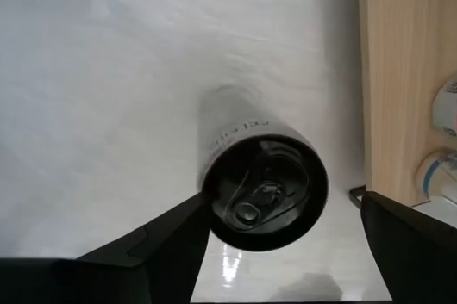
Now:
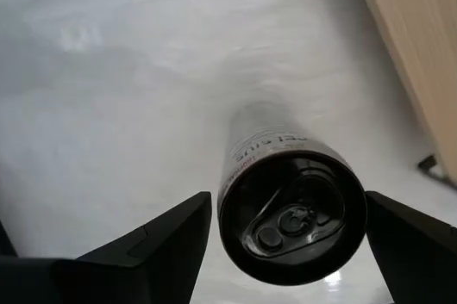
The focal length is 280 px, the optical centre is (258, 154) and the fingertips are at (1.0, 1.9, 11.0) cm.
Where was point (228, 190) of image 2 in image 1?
[209, 168]
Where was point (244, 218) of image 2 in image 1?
[223, 195]
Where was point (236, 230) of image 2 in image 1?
[217, 207]
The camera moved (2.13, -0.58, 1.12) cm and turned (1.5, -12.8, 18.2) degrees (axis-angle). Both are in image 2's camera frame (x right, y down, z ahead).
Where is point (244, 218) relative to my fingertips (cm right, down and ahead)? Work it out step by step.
Same point in image 1: (223, 195)
Lens distortion: small
With the camera's turn undone = (223, 195) rotated by (-1.5, 12.8, -18.2) degrees = (301, 202)
Shift in x = 301 - 244 = 57 px
Pixels from centre = 301 - 258 = 43 px
Depth = (focal length · move right - pixels from centre · move ahead) / shift = (280 · 2.13 - 43 · 1.12) / 57 = (596.4 - 48.16) / 57 = 548.24 / 57 = 9.6 cm
Right of the camera = (x - centre x) · depth / focal length = (244 - 258) · 9.6 / 280 = -0.5 cm
Down from the camera = (y - centre y) · depth / focal length = (218 - 154) · 9.6 / 280 = 2.2 cm
From the fingertips = (right, down, depth) - fingertips = (-0.5, 2.2, 9.6) - (1.0, 1.9, 11.0) = (-1.5, 0.3, -1.4) cm
Would closing now pinch that exact spot? yes
